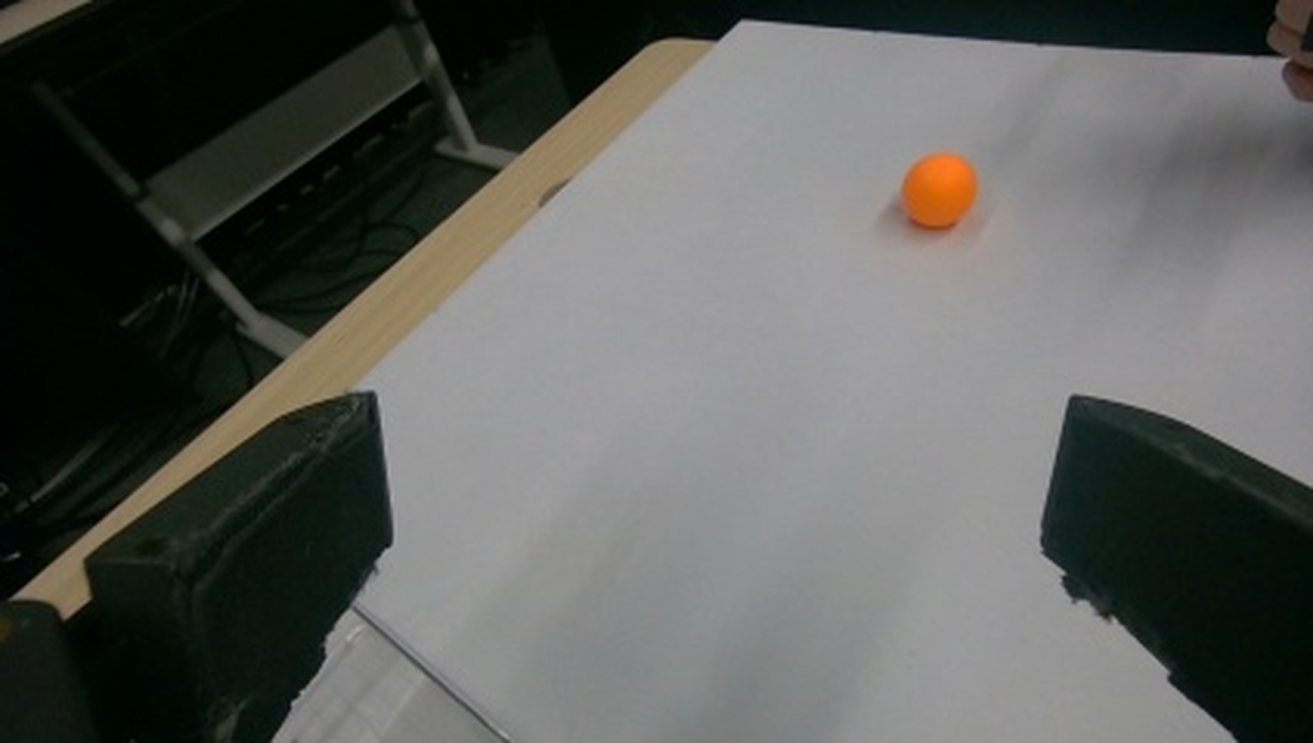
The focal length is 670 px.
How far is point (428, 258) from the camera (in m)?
0.512
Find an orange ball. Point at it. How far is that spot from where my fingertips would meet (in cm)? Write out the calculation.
Where the fingertips would meet: at (713, 415), depth ≈ 11.4 cm
Orange ball: at (942, 187), depth ≈ 36.4 cm
Forward = object depth − fingertip depth = 36.4 − 11.4 = 25.0 cm
Right of the fingertips ≈ 14.6 cm
Down from the fingertips ≈ -10.8 cm
Straight-line distance = √(forward² + right² + down²) = √(25.0² + 14.6² + (-10.8)²) = 30.9 cm
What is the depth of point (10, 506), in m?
1.303
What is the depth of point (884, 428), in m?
0.314
